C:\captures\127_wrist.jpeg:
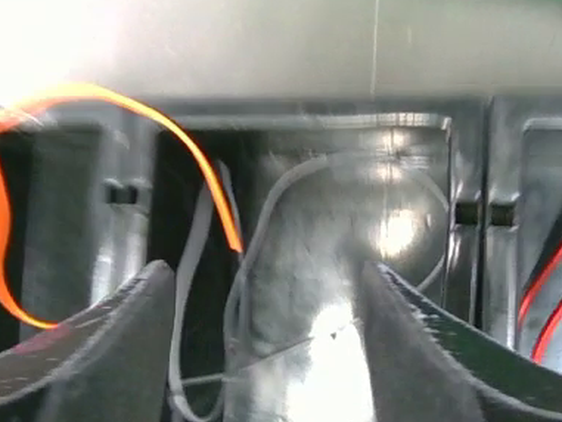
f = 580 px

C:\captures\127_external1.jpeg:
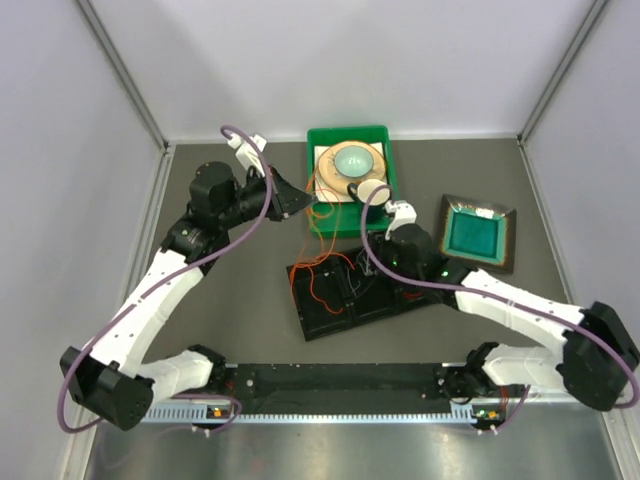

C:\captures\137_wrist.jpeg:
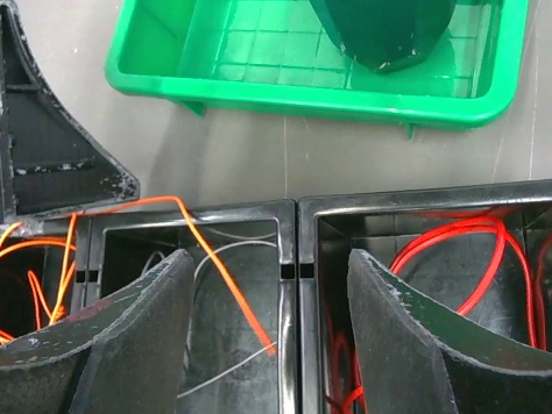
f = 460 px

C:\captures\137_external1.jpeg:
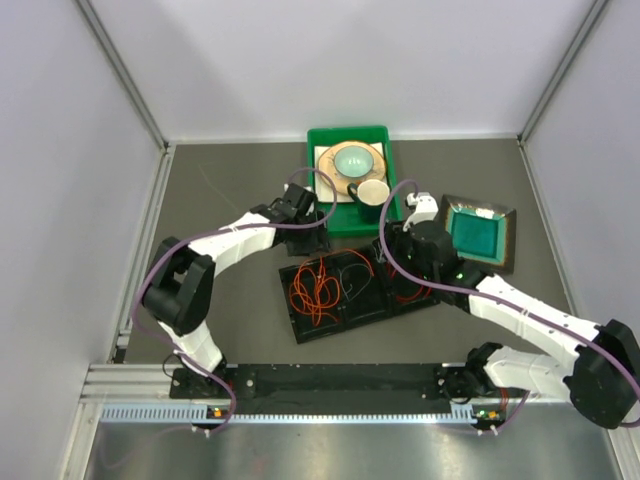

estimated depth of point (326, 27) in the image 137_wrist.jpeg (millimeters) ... 257
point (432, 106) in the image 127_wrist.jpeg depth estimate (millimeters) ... 173
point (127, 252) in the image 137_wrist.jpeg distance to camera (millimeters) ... 270
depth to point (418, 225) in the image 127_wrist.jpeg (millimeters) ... 246
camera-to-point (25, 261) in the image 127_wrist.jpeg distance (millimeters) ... 315
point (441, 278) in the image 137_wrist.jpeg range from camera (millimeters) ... 264
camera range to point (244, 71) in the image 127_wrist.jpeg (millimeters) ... 280
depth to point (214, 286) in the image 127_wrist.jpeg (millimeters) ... 254
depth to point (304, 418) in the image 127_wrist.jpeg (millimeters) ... 260
